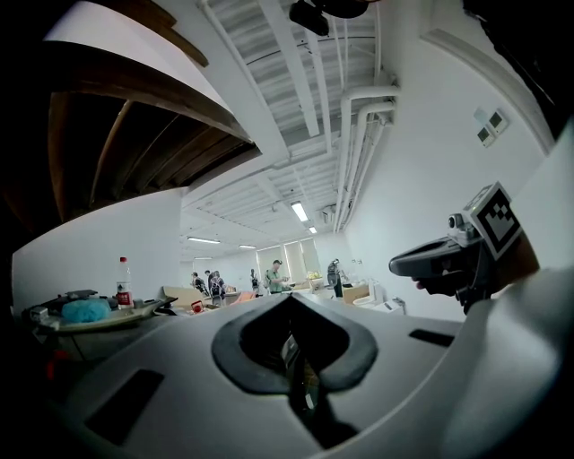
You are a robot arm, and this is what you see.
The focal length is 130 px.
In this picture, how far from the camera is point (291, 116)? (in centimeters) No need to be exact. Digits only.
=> 113
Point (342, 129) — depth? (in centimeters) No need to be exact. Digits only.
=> 104
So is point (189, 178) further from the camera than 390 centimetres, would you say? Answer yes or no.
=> no
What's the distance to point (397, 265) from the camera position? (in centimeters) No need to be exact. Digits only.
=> 15
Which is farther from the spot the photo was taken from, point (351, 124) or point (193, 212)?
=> point (193, 212)
